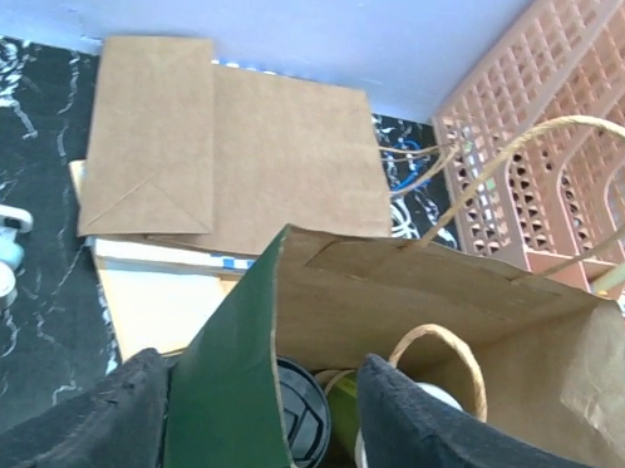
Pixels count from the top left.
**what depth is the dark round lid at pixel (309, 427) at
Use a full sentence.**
The dark round lid at pixel (309, 427) appears at a camera distance of 0.355 m.

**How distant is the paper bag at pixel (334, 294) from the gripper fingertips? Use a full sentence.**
Right now, the paper bag at pixel (334, 294) is 0.190 m from the gripper tips.

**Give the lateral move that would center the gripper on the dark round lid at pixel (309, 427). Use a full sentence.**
Relative to the jaws, the side-to-side position of the dark round lid at pixel (309, 427) is 0.030 m right.

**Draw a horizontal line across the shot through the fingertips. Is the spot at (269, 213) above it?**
Yes.

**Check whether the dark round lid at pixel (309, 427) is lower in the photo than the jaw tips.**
Yes.

